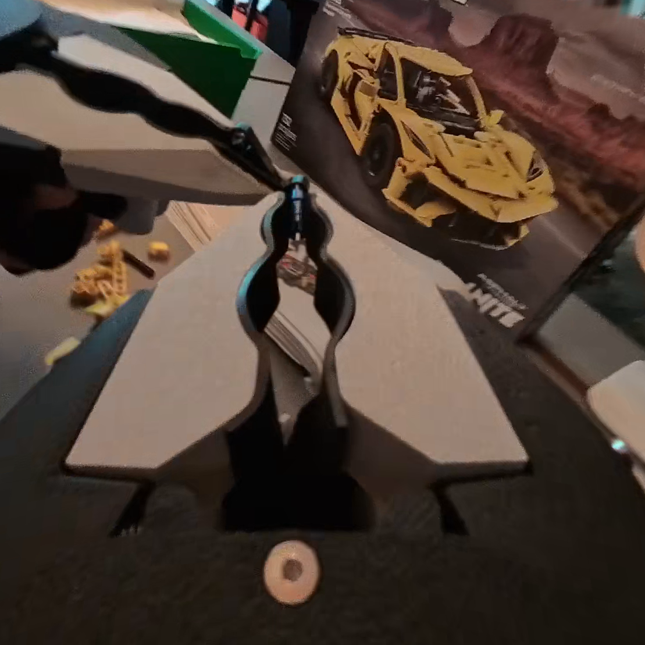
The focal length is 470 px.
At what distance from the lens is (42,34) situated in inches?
6.12

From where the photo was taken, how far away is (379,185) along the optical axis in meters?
0.484

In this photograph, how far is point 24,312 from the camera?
26.9 centimetres

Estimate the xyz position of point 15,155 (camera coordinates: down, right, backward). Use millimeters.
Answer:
(-49, -89, -126)

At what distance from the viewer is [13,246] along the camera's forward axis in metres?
0.161

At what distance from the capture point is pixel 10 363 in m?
0.244

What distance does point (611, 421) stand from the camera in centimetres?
41.2

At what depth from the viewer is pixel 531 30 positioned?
35.2 cm

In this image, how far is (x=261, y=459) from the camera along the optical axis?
9.89 inches

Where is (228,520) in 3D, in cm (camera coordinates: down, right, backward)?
(8.6, -4.3, -22.8)

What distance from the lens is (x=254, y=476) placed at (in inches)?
9.60

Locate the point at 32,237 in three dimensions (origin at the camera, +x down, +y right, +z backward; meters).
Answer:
(-0.032, -0.105, -0.161)

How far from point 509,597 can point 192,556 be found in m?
0.033

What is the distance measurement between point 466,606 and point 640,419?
18.03 inches

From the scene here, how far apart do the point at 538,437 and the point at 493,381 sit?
0.011m
